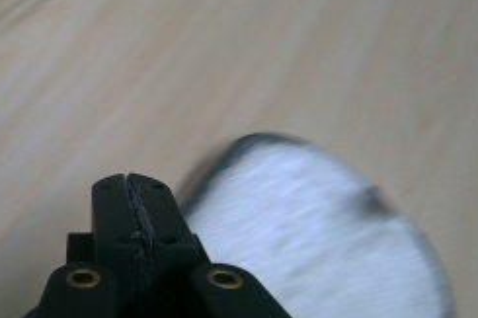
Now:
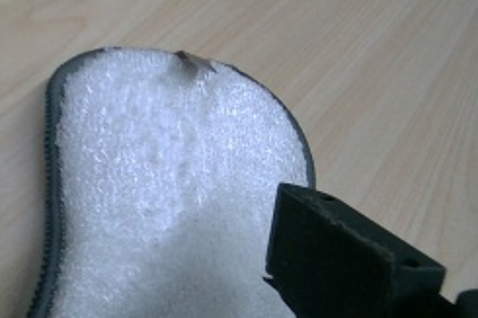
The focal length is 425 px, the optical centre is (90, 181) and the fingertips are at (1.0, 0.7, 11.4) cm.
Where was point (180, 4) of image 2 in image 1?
[107, 20]
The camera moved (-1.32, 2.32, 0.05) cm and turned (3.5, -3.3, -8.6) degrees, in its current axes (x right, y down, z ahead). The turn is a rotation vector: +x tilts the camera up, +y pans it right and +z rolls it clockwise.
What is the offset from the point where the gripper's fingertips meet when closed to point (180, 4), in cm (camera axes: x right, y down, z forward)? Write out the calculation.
Same point in image 1: (107, 20)
Lens distortion: small
Corrected for the turn = (107, 20) rotated by (-3.5, 3.3, 8.6) degrees = (153, 54)
Shift in y = 54 − 4 = 50 px
Pixels from centre = 54 − 181 = -127 px
Depth = (focal length × move down − pixels from centre × move ahead) ÷ shift = (425 × 2.32 − (-127) × 0.05) ÷ 50 = (986 − (-6.35)) ÷ 50 = 992.35 ÷ 50 = 19.8 cm
Right of the camera = (x − centre x) × depth ÷ focal length = (180 − 90) × 19.8 ÷ 425 = 4.2 cm
Down from the camera = (y − centre y) × depth ÷ focal length = (4 − 181) × 19.8 ÷ 425 = -8.2 cm
From the fingertips = (right, down, depth) − fingertips = (4.2, -8.2, 19.8) − (1.0, 0.7, 11.4) = (3.2, -8.9, 8.4) cm
Between the fingers? no
